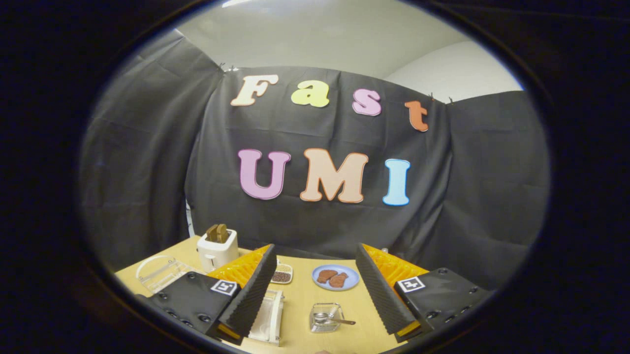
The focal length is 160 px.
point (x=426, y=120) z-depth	89.2 centimeters
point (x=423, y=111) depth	89.1 centimeters
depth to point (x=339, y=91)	90.4 centimeters
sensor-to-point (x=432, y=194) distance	85.6 centimeters
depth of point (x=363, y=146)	89.8 centimeters
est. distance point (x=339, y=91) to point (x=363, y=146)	46.9 centimeters
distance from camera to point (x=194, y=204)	87.1 centimeters
